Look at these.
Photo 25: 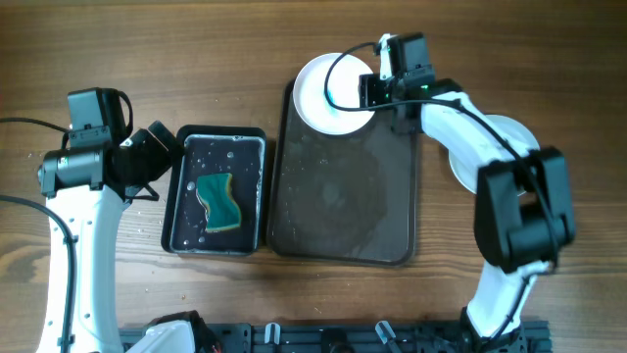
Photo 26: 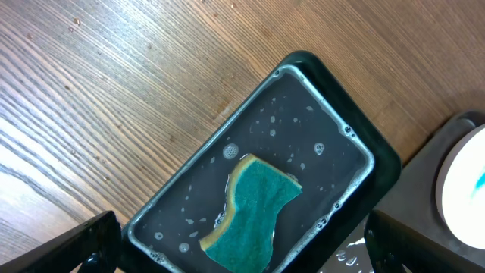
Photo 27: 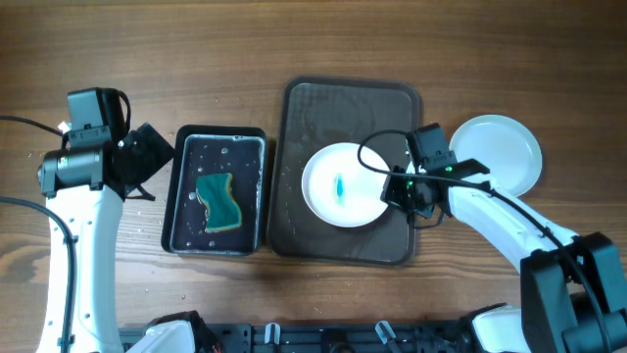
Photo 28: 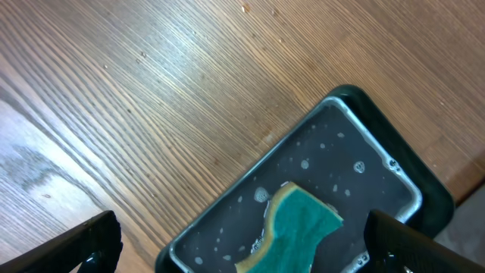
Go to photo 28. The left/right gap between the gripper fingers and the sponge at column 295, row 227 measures 54 mm right.
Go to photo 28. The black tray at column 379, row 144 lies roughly 241 mm from the fingertips.
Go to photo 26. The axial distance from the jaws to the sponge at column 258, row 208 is 124 mm.
